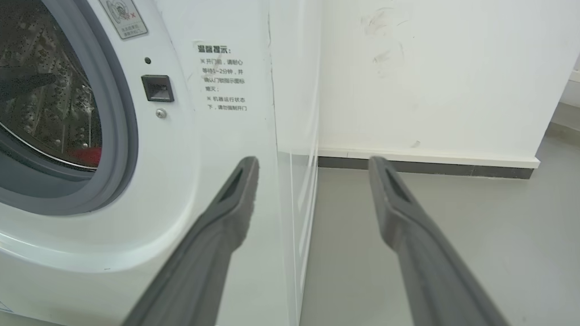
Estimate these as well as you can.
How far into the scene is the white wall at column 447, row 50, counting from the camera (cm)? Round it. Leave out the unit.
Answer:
68
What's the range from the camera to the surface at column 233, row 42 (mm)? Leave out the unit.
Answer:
182
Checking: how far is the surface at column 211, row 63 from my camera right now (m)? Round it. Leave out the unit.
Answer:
0.19
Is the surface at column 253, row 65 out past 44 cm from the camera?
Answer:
No.
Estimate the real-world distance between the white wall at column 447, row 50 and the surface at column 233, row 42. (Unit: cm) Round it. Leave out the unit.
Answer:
70
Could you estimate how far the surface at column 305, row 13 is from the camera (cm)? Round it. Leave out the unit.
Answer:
33
